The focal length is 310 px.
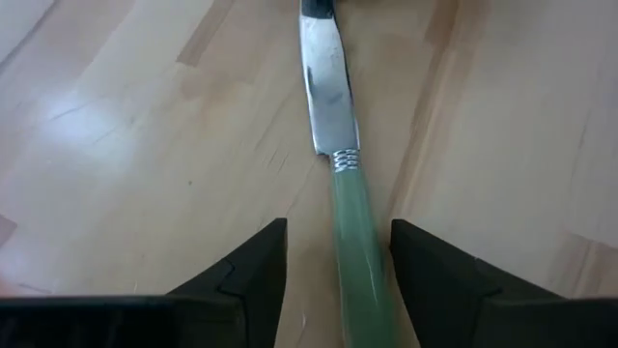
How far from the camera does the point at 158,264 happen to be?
12.0 centimetres

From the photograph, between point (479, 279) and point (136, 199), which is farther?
point (136, 199)

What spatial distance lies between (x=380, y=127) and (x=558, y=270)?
0.08 metres

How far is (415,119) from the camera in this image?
129 mm

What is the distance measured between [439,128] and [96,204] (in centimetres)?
14.7

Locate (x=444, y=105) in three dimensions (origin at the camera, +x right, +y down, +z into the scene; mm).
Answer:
(55, -30, 129)

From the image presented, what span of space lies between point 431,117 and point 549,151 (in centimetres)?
4.6

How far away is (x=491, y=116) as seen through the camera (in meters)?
0.13

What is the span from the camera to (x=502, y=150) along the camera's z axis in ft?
0.40

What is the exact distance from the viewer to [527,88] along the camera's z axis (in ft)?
0.42

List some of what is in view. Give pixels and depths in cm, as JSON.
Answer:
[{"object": "silver-bladed knife", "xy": [337, 154], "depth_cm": 12.2}]

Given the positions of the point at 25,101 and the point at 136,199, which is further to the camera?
the point at 25,101

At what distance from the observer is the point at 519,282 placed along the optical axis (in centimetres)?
6.3

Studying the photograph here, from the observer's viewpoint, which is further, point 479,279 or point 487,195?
point 487,195

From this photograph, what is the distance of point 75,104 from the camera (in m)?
0.15

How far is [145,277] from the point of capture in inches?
4.66

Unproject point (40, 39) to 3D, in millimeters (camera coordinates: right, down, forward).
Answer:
(-147, -75, 168)

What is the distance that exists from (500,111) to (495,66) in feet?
0.07
